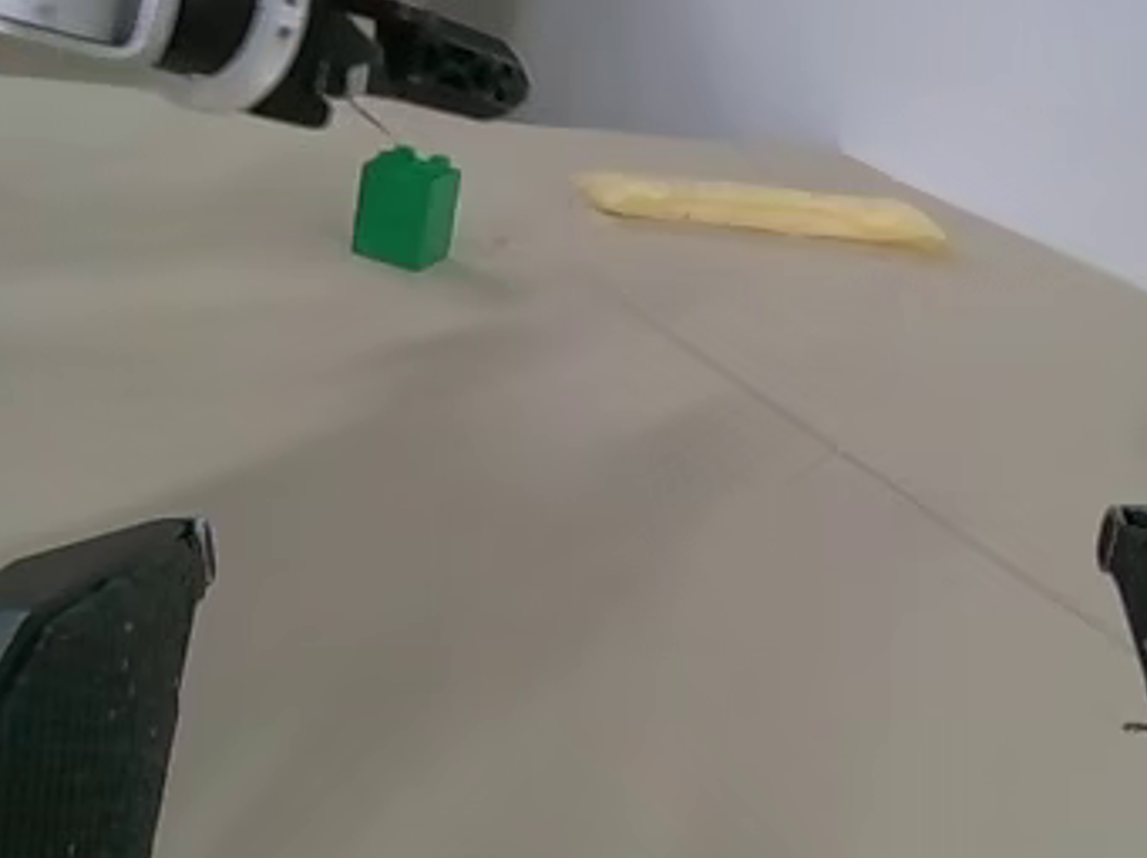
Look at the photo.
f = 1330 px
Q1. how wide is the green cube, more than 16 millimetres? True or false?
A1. true

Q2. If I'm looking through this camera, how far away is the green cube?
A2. Estimated at 519 millimetres.

